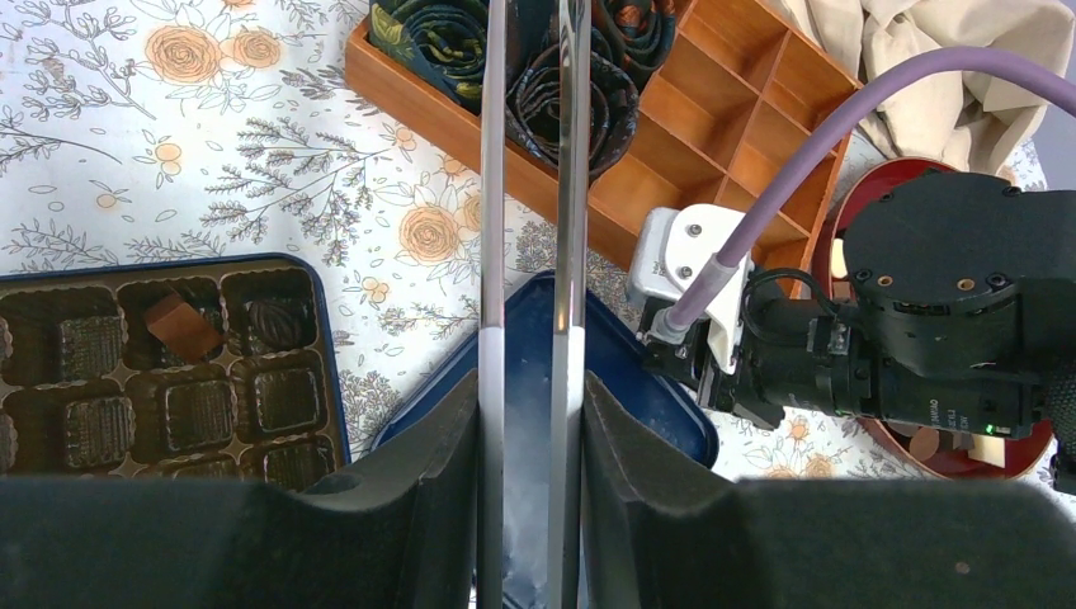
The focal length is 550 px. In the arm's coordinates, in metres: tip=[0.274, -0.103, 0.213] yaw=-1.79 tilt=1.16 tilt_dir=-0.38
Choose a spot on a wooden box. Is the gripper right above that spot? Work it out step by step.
Wooden box: at (745, 89)
Going straight down, the gripper lands at: (532, 379)
Gap right in the picture ≈ 0.229 m
Gap up in the picture ≈ 0.257 m
Picture right, in the arm's axes = (cos(yaw), sin(yaw)) = (cos(-1.79), sin(-1.79)) = (-0.217, -0.976)
Picture up, in the arm's axes = (-sin(yaw), cos(yaw)) = (0.976, -0.217)
Move = gap right × picture right + gap up × picture up = 0.229 × (-0.217, -0.976) + 0.257 × (0.976, -0.217) = (0.201, -0.279) m
Target = tip + move = (0.274, -0.103) + (0.201, -0.279) = (0.475, -0.382) m
Length of the move = √(0.201² + (-0.279)²) = 0.344 m
Lined up (within 0.02 m)? 0.344 ≥ 0.02, so no
